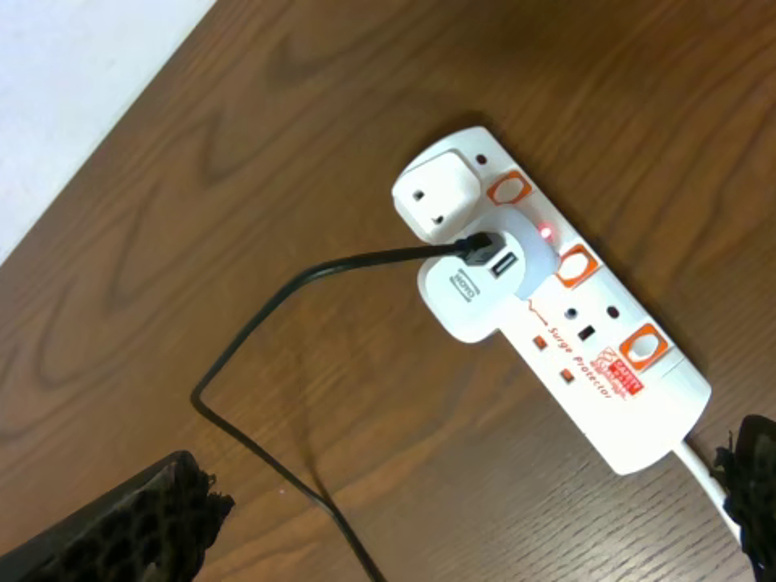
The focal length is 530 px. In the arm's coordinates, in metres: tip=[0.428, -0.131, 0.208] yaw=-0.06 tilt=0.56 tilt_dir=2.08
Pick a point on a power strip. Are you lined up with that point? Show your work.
Power strip: pixel (607, 361)
Where the gripper would land: (568, 369)
Error right in the picture ≈ 0.020 m
Error up in the picture ≈ 0.005 m
Picture right, in the arm's axes = (cos(yaw), sin(yaw)) = (cos(-0.06), sin(-0.06)) = (0.998, -0.060)
Picture up, in the arm's axes = (-sin(yaw), cos(yaw)) = (0.060, 0.998)
Move = error right × picture right + error up × picture up = 0.020 × (0.998, -0.060) + 0.005 × (0.060, 0.998) = (0.020, 0.004) m
New position = tip + move = (0.428, -0.131) + (0.020, 0.004) = (0.448, -0.127) m
Distance to move = √(0.020² + 0.004²) = 0.02040 m
Lined up (within 0.02 m)? 0.02040 ≥ 0.02, so no
